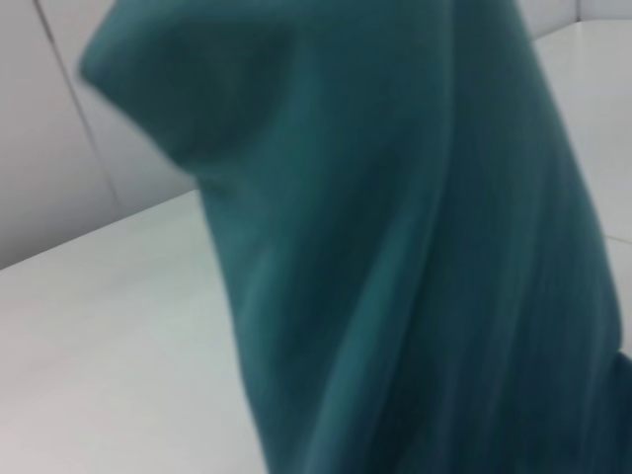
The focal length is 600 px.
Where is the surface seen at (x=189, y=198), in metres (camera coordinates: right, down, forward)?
(-0.156, -0.049, 0.705)

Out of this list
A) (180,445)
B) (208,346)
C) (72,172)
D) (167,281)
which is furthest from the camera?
(72,172)

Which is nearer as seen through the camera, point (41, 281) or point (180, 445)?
point (180, 445)

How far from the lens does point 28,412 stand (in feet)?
1.275

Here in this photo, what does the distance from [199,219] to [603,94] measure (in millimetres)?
499

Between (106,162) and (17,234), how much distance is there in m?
0.126

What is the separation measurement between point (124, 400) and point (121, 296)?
0.488 feet

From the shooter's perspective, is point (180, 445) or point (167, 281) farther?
point (167, 281)

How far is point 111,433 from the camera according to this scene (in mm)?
353

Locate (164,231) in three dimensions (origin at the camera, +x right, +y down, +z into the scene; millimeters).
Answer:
(-164, -9, 626)

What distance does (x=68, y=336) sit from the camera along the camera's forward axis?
46.8 cm

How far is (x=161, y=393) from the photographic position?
1.236 feet

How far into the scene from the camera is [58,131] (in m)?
0.672

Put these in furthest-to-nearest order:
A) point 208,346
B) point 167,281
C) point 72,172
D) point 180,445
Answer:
1. point 72,172
2. point 167,281
3. point 208,346
4. point 180,445

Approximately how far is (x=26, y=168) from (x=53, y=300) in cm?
20.8

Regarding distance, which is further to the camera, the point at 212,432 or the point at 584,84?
the point at 584,84

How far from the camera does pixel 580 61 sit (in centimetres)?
87.9

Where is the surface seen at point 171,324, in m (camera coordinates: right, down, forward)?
(-0.113, 0.063, 0.451)

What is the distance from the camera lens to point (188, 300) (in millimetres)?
477

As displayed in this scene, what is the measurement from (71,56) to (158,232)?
0.220m

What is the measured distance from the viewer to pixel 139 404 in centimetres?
37.1

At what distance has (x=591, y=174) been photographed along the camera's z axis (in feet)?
1.749

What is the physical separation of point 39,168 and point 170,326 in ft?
1.094
